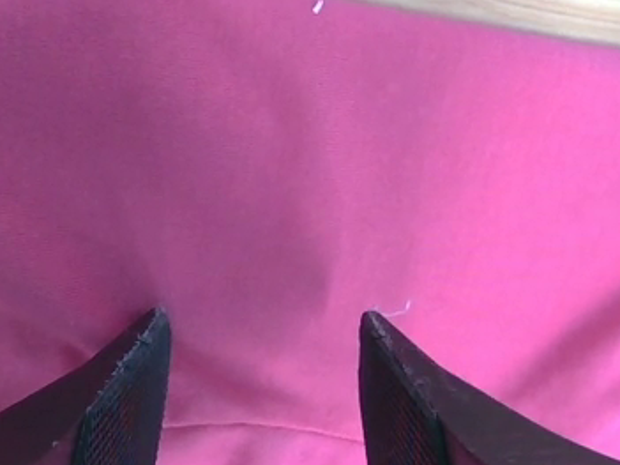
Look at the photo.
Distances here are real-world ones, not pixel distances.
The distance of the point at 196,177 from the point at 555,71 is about 97 mm.
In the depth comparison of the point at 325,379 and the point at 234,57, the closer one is the point at 234,57.
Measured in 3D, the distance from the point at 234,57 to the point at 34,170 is 45 mm.
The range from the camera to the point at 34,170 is 128 mm.
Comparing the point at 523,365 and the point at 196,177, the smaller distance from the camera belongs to the point at 196,177.
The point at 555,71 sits 178 mm from the camera.
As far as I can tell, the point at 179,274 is 147 mm from the camera.
